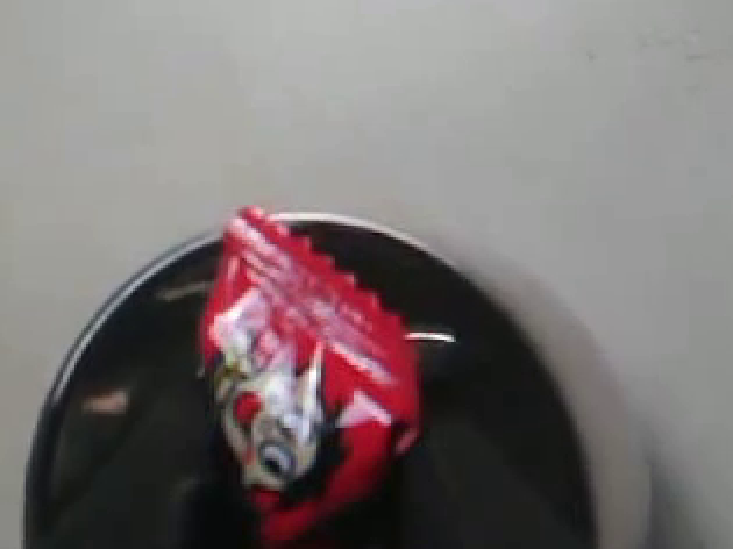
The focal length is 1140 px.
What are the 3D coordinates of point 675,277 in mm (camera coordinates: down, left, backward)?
(0, -52, -197)

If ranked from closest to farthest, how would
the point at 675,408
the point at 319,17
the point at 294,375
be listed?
the point at 294,375, the point at 675,408, the point at 319,17

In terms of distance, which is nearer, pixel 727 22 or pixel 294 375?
pixel 294 375

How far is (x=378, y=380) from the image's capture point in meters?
0.10

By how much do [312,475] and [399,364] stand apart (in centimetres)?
1.2

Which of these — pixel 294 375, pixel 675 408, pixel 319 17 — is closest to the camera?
pixel 294 375

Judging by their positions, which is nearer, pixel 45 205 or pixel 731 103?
pixel 731 103

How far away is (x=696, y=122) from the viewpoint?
7.80 inches

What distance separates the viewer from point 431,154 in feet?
0.69

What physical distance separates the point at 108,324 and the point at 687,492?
10.3 cm

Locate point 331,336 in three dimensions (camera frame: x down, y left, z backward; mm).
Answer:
(5, 3, -97)

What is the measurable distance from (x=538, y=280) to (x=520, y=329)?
7.5 centimetres

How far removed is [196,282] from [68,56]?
0.378 ft

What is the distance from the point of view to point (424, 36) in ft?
0.70

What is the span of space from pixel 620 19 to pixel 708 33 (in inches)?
0.59

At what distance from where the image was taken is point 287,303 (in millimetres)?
98

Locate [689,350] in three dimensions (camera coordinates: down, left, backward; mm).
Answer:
(12, -53, -195)

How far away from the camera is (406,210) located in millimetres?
210

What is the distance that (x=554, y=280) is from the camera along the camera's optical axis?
202 millimetres

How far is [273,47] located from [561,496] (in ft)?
0.41

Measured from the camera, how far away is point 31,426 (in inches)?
8.90

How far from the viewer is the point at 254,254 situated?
0.328 ft
